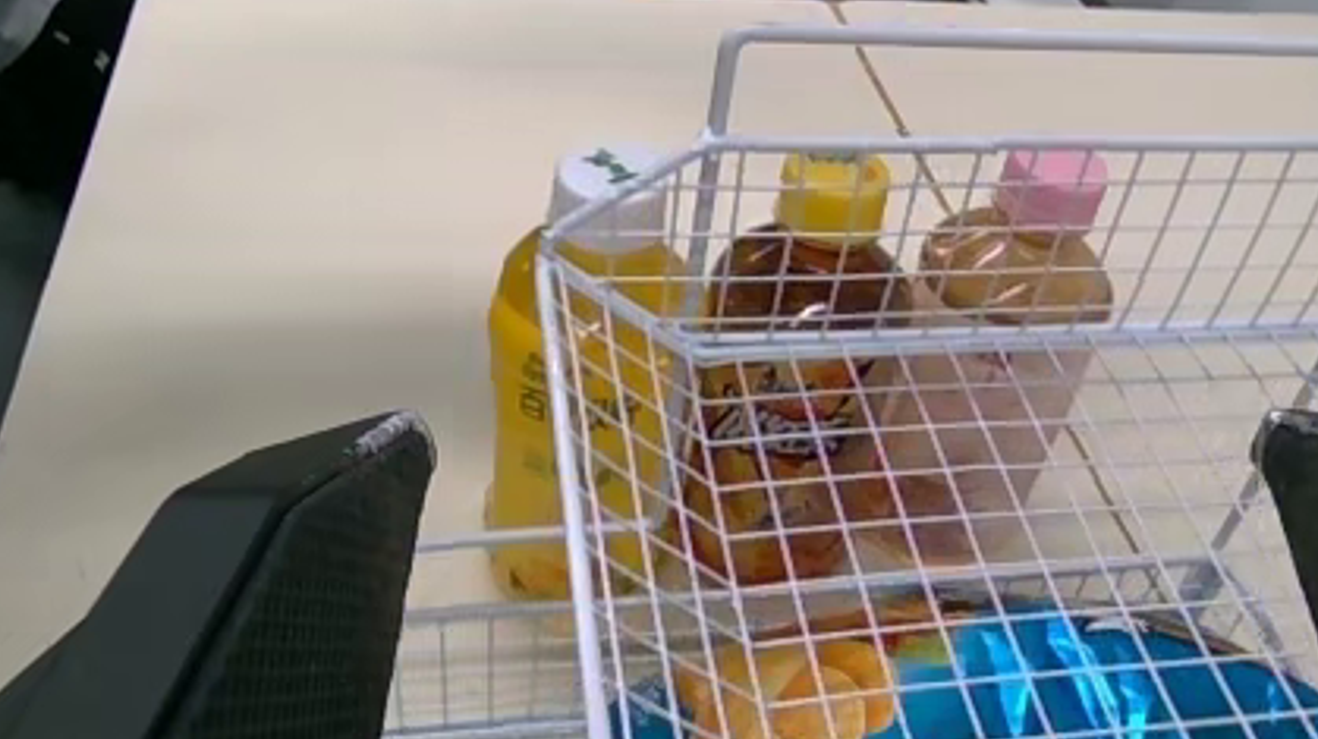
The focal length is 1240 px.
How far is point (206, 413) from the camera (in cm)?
43.0
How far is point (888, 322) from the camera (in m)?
0.347
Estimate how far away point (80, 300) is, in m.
0.468
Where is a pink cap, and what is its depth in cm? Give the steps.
Pixel: (1052, 190)
Opposite edges: (998, 188), (1105, 188)
Size in the image = 1105 - 998 = 107 px
Actual size ≈ 2.9 cm
Distance = focal length × actual size / size in the image = 1240 × 2.9 / 107 = 33.6 cm
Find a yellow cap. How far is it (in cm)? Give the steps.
Pixel: (835, 190)
Opposite edges: (781, 194), (888, 194)
Size in the image = 888 - 781 = 107 px
Actual size ≈ 2.9 cm
Distance = focal length × actual size / size in the image = 1240 × 2.9 / 107 = 33.6 cm
